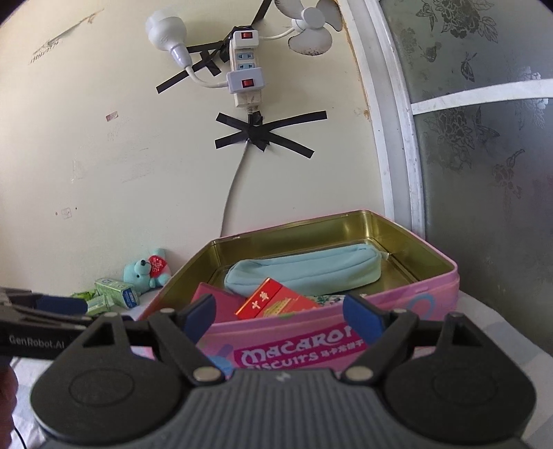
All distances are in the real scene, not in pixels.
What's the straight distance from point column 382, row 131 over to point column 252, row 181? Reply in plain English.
The distance is about 291 mm.
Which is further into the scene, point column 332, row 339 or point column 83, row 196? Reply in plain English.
Point column 83, row 196 is farther.
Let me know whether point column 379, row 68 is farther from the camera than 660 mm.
No.
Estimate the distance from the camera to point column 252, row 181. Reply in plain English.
507 mm or so.
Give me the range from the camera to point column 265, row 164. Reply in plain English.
502 mm, roughly.
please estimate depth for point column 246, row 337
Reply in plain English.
Roughly 186 mm from the viewpoint.
